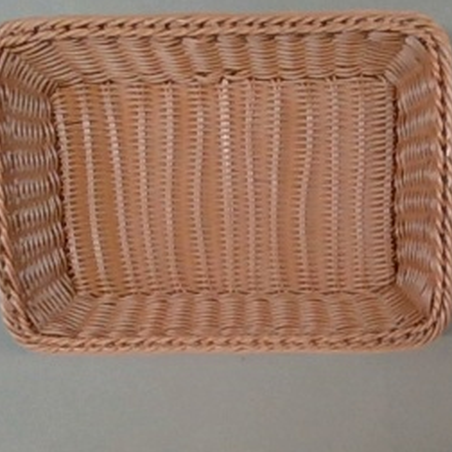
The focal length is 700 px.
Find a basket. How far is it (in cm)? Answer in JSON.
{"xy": [210, 182], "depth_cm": 56.4}
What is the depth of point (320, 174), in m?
0.562
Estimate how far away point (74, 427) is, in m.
0.607
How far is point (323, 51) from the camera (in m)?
0.519
